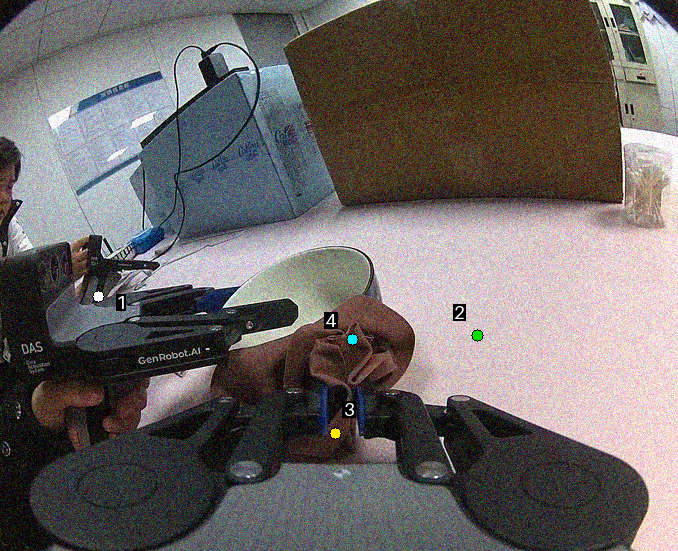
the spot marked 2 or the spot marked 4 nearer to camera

the spot marked 4

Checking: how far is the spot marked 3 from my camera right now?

4.7 inches

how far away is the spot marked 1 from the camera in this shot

22.2 inches

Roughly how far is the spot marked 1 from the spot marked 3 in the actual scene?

27.8 inches

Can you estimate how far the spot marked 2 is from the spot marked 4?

4.0 inches

